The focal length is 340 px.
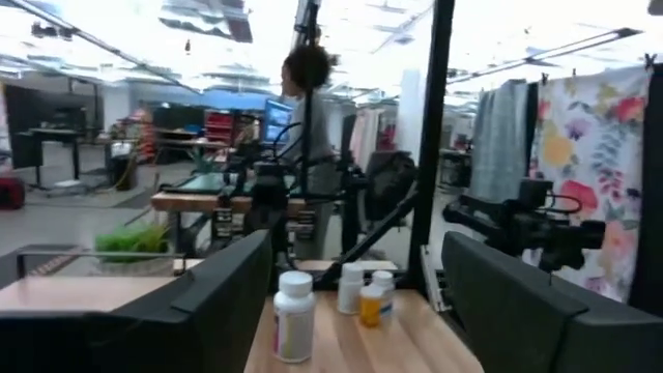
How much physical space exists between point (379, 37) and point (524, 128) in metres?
2.991

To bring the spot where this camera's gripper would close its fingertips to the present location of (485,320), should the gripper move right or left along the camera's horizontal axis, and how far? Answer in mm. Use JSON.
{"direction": "right", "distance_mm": 28}

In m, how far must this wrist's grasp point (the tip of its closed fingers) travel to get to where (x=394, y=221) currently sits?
0.709

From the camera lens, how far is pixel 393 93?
17.120ft

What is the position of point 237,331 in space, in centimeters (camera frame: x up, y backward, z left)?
(-3.3, -7.7, 2.2)

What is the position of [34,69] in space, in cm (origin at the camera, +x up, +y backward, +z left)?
(171.2, -476.4, 428.7)

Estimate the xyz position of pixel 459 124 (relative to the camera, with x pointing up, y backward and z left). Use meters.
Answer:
(0.862, -4.475, -1.681)

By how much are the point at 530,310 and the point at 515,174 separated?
3.251 meters

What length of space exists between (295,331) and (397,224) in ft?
1.248

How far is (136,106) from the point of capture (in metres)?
5.066

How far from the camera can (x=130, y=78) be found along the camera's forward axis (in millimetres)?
5025

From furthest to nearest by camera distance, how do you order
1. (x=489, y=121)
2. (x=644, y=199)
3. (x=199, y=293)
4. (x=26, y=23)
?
(x=26, y=23) → (x=489, y=121) → (x=644, y=199) → (x=199, y=293)

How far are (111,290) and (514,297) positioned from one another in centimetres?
48.2

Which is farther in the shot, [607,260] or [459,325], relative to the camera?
[607,260]

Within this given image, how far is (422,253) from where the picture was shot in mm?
811

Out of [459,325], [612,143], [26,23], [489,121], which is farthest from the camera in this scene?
[26,23]

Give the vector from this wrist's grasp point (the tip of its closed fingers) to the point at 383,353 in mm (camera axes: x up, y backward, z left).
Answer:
(-260, -457, -75)

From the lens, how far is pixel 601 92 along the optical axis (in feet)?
7.580

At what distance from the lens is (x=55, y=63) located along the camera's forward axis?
15.800ft

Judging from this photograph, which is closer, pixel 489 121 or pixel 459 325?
pixel 459 325

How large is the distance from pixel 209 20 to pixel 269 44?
91.4 centimetres

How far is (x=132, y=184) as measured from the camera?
5082mm

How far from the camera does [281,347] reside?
52.8 cm

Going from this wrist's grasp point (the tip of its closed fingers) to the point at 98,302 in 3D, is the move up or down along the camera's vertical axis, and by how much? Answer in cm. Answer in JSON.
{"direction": "down", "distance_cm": 11.3}

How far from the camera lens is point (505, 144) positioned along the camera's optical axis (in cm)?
304.5

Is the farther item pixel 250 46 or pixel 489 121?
pixel 250 46

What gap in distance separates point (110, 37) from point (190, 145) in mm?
1875
